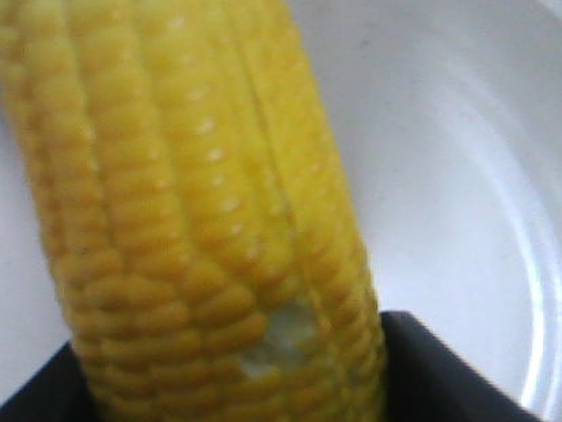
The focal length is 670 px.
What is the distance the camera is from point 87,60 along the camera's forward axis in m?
0.077

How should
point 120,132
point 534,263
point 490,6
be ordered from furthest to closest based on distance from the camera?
point 534,263 > point 490,6 > point 120,132

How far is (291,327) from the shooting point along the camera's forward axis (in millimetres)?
87

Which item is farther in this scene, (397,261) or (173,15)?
(397,261)

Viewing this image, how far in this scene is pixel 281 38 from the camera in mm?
89

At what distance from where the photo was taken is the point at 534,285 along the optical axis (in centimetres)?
14.8

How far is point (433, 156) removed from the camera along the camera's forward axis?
0.474 ft

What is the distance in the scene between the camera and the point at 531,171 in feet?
0.457

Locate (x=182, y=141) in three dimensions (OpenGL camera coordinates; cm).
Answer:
(-1.2, 0.8, -7.8)

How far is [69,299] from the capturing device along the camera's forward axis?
0.087 m

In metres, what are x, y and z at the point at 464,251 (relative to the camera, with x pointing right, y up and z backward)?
(0.040, -0.009, -0.150)

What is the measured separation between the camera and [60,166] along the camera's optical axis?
0.081m

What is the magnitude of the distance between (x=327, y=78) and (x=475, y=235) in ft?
0.154

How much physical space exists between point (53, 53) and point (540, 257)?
11.0 cm

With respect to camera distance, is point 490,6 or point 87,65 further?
point 490,6

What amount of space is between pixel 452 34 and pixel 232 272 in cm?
7.5

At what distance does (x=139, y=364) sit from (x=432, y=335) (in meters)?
0.047

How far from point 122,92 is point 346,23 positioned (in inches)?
2.80

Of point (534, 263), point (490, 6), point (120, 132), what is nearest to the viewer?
point (120, 132)

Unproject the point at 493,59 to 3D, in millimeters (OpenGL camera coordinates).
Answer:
(41, 29, -130)

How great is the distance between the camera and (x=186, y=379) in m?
0.085

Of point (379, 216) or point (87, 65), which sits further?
point (379, 216)
